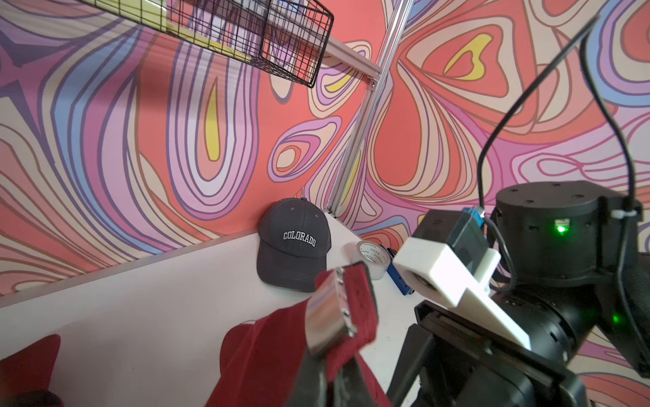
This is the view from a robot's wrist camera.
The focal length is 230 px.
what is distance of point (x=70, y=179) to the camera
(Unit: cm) 32.9 cm.
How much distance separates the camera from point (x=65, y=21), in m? 0.266 m.
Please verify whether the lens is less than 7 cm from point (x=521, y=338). No.
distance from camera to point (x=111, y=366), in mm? 291 mm.
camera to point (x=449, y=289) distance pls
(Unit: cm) 12.2 cm.
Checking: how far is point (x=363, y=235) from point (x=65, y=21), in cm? 78.2 cm.
